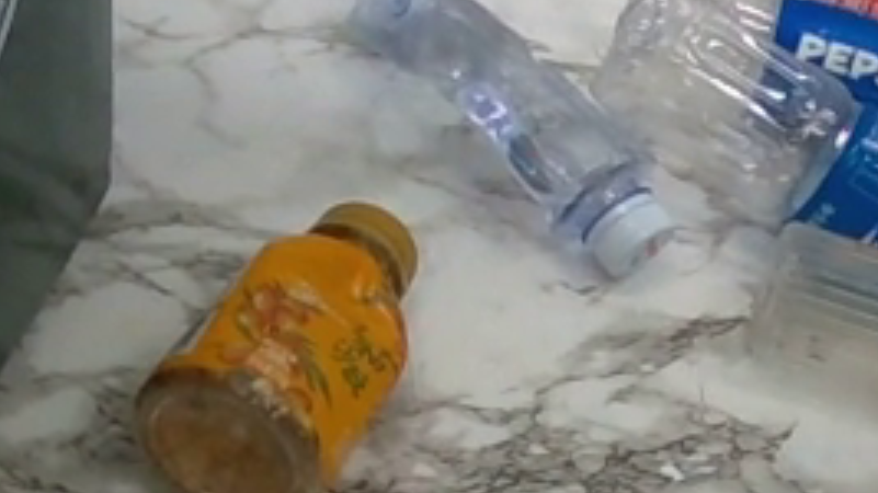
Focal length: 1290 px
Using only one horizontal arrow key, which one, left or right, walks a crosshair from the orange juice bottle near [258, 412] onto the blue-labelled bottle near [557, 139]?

right

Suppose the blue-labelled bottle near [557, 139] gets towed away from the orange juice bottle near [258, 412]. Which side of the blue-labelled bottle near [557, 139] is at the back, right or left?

left

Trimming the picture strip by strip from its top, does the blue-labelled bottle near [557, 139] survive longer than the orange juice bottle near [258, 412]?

no

